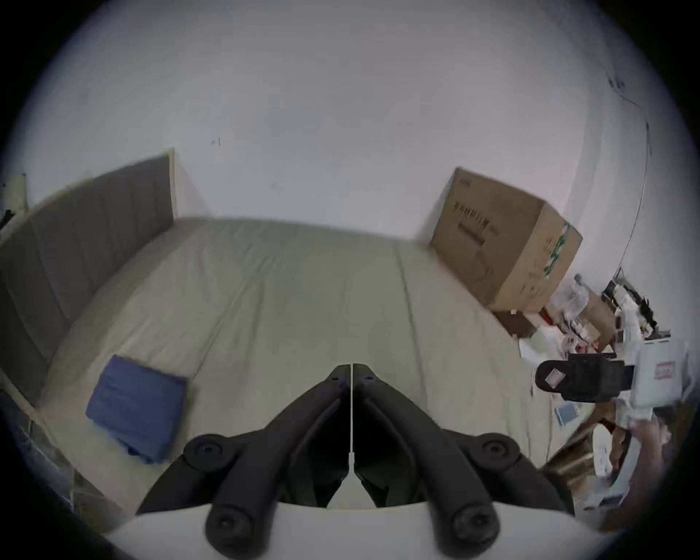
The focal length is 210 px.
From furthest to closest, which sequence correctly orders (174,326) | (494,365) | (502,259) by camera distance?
(502,259), (494,365), (174,326)

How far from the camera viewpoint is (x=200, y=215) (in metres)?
0.893

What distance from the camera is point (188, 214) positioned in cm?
87.4

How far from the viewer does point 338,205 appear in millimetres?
1009

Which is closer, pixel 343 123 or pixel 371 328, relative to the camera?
pixel 371 328

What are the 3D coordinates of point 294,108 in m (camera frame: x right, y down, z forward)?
(-0.251, -0.771, 0.691)

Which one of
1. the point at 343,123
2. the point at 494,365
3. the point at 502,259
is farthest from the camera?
the point at 343,123

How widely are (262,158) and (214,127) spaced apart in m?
0.310

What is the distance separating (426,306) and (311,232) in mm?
613

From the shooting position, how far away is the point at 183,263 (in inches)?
21.94

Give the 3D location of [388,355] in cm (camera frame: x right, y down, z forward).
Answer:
(9.1, 17.5, 46.5)

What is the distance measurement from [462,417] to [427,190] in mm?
1059

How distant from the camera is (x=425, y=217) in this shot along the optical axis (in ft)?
3.656

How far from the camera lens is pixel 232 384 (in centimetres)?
32.0

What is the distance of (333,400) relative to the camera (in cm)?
7.4

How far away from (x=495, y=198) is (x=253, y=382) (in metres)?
1.049

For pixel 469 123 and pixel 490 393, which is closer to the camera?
pixel 490 393

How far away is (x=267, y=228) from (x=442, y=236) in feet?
3.050

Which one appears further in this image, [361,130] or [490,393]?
[361,130]

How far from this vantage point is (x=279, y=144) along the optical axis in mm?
783

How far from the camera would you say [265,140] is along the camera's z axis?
2.493 feet

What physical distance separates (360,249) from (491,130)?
1065mm

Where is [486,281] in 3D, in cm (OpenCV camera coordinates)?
(57.5, 0.2, 75.7)
